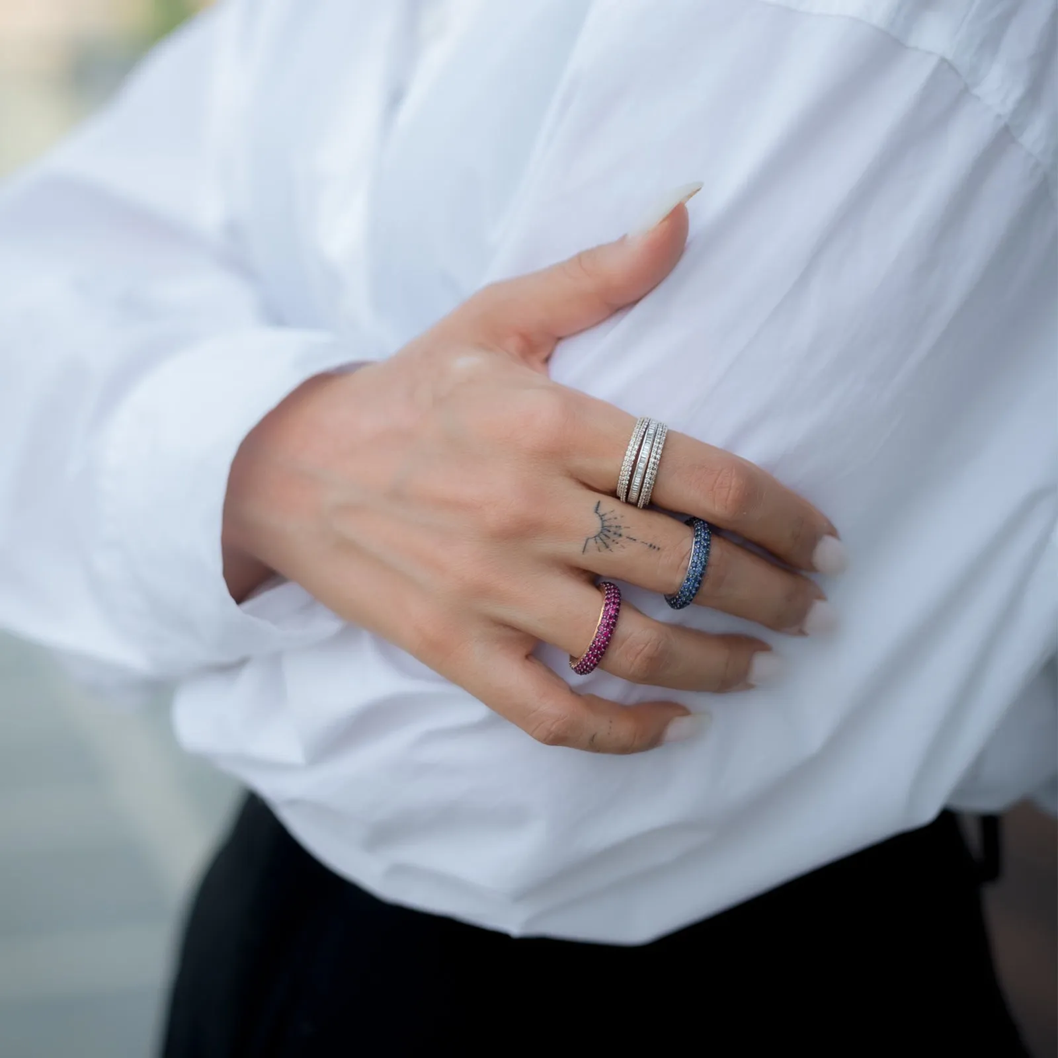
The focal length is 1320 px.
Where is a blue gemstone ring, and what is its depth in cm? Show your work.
Position in the image: (693, 565)
Opposite edges: (680, 608), (706, 522)
Span in pixels = sqrt((706 - 680)^2 + (608 - 522)^2) = 90 px
True span: about 2.2 cm
Depth = focal length * true span / span in pixels = 1320 * 2.2 / 90 = 32.3 cm
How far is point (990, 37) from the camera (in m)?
0.298
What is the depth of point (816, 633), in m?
0.343
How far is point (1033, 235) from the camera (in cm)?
31.9
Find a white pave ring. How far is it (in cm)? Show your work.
Position in the image: (641, 461)
Opposite edges: (631, 502), (653, 419)
Span in pixels = sqrt((653 - 631)^2 + (502 - 419)^2) = 86 px
True span: about 2.0 cm
Depth = focal length * true span / span in pixels = 1320 * 2.0 / 86 = 30.7 cm
